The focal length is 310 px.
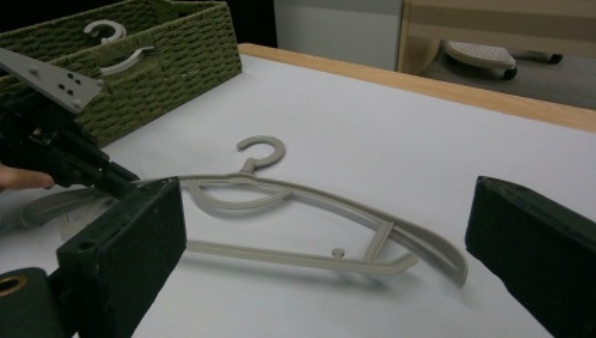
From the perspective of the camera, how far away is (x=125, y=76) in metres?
0.419

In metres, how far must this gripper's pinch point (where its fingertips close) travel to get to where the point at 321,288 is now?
0.155

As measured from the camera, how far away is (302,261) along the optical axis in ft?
0.845

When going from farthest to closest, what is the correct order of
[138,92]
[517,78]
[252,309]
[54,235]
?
1. [517,78]
2. [138,92]
3. [54,235]
4. [252,309]

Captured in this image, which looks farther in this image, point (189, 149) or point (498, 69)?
point (498, 69)

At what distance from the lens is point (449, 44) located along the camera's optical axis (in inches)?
69.57

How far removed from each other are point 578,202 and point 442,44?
196.3 cm

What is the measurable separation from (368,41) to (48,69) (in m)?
1.485

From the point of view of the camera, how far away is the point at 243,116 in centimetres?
45.3

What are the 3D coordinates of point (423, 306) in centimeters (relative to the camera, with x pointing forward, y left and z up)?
(22.1, -9.2, -10.0)

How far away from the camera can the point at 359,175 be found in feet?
1.087

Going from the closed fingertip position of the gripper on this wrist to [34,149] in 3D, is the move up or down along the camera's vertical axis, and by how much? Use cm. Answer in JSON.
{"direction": "up", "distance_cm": 2.4}

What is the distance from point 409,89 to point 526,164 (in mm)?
220

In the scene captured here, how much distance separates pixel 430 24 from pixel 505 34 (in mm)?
294

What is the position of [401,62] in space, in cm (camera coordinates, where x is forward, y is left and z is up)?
(150.3, -51.2, 52.3)

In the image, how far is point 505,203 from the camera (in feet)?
0.254

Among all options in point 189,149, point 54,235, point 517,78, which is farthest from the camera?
point 517,78

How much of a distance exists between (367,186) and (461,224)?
93 millimetres

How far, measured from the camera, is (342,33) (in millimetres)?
1570

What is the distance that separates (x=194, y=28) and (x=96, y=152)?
10.08 inches

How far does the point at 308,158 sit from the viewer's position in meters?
0.362

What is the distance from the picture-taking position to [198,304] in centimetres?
24.0

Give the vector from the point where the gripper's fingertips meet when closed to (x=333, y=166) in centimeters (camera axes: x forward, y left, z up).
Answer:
(23.4, -3.2, 0.9)

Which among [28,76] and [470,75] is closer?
[28,76]

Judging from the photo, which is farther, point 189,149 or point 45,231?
point 189,149

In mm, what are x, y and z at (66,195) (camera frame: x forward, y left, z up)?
(340, 259, -29)

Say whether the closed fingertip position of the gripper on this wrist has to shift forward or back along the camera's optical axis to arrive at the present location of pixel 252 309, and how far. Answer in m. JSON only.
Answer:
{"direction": "forward", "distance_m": 0.120}
